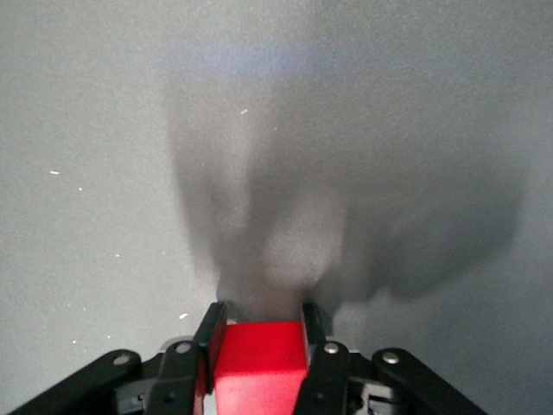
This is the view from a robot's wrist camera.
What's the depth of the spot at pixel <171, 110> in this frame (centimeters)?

13.0 cm or so.

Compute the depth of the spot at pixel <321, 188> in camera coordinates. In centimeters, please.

About 13.4 cm from the camera.

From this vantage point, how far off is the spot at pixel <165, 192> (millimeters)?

About 142 mm from the camera.

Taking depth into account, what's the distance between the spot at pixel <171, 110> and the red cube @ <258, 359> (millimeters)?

103 mm or so.

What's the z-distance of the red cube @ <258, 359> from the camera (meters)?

Looks like 0.131 m.

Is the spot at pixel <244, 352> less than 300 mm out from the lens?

yes

